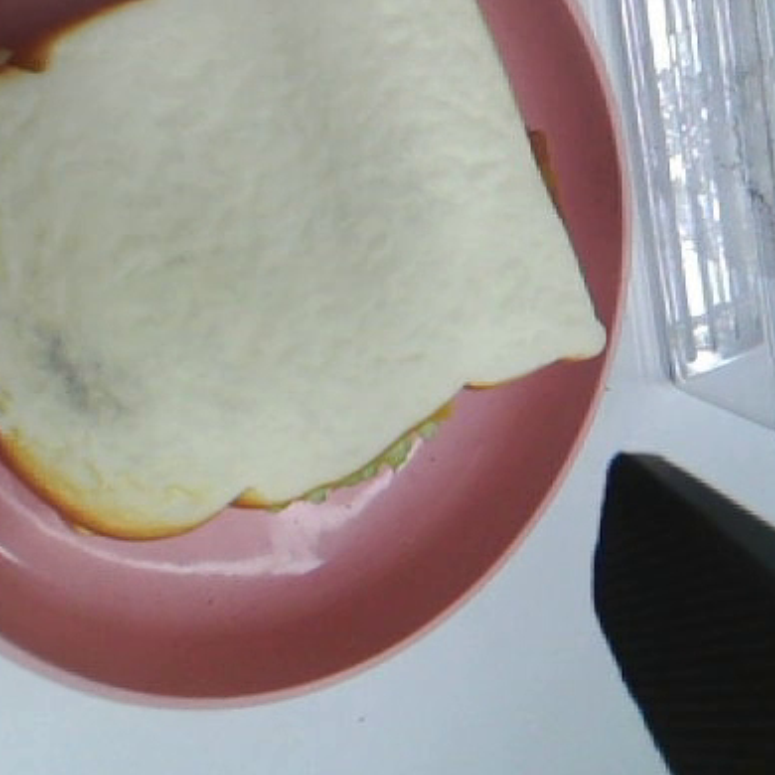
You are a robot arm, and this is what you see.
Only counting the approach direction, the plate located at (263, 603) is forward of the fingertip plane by 10.5 cm.
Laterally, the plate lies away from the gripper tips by 0.4 cm right.
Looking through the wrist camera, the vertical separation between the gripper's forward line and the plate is 9.7 cm down.
